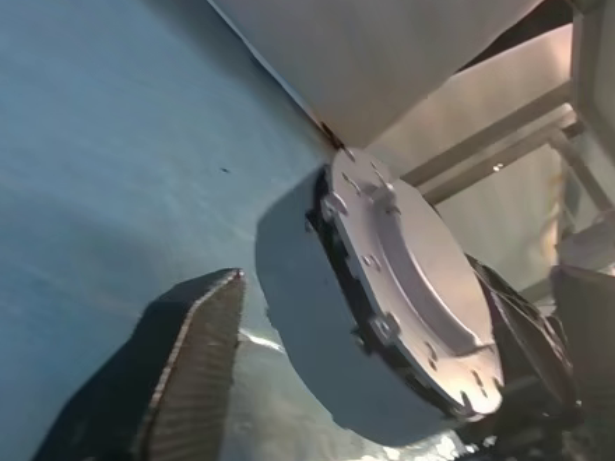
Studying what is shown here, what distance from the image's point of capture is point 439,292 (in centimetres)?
13.4

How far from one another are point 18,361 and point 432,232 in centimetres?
11.9

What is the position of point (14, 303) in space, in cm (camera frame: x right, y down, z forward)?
(-8.1, 2.1, 15.7)

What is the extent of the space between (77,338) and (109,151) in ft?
0.355

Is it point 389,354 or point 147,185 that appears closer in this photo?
point 389,354

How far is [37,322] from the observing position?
159 millimetres

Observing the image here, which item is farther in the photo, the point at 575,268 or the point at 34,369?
the point at 34,369

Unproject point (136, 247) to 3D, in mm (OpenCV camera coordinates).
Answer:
(-68, 7, 225)

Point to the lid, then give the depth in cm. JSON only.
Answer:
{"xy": [413, 287], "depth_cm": 13.3}

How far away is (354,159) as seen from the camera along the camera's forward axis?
0.166m

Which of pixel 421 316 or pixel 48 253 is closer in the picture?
pixel 421 316

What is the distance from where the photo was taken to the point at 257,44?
0.710 metres

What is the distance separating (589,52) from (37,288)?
85.6cm

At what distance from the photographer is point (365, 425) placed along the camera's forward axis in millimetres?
131

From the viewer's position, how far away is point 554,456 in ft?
0.645

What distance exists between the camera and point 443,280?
144mm

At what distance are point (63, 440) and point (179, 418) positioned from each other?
13 mm

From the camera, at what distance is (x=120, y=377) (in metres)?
0.070
